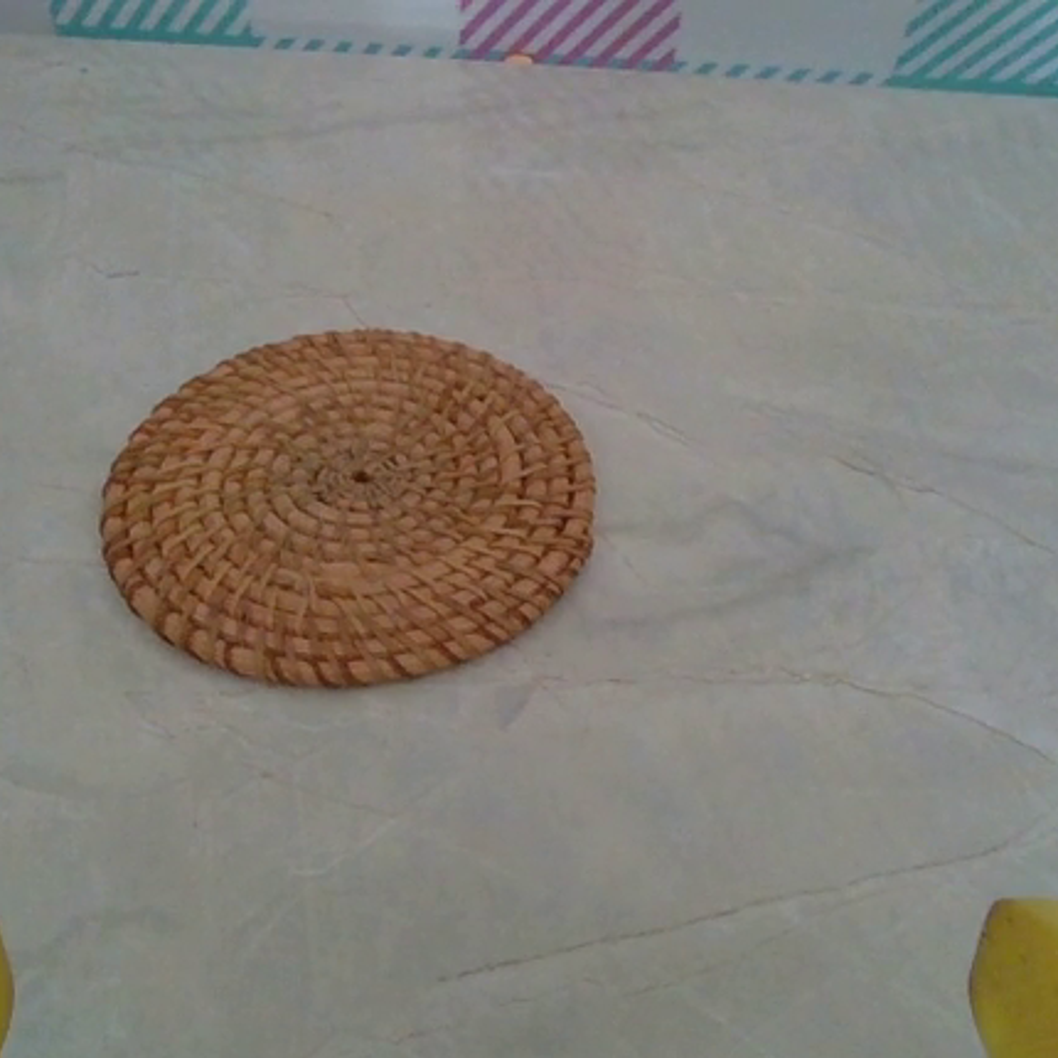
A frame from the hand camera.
Does the round wicker coaster @ <350, 505> measure under 54 mm across? Return a boolean.
Answer:
False
Say right or left: which way should the round wicker coaster @ <350, 505> move to be centred horizontally in this photo?
Answer:
Right.
